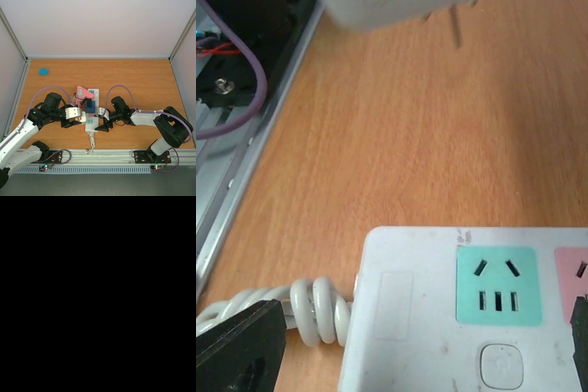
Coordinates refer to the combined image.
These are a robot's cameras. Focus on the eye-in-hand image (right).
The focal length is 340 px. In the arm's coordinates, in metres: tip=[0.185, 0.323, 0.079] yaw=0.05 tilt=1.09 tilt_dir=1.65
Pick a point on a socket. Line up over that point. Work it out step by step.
Socket: pixel (410, 279)
Spot straight below the gripper: (434, 353)
Gap right in the picture ≈ -0.009 m
Gap up in the picture ≈ 0.031 m
Picture right, in the arm's axes = (cos(yaw), sin(yaw)) = (cos(0.05), sin(0.05)) = (0.999, 0.050)
Picture up, in the arm's axes = (-sin(yaw), cos(yaw)) = (-0.050, 0.999)
Move = gap right × picture right + gap up × picture up = -0.009 × (0.999, 0.050) + 0.031 × (-0.050, 0.999) = (-0.011, 0.031) m
New position = tip + move = (0.185, 0.323) + (-0.011, 0.031) = (0.174, 0.354) m
Length of the move = √((-0.011)² + 0.031²) = 0.033 m
Already lined up (within 0.02 m)? 0.033 ≥ 0.02, so no
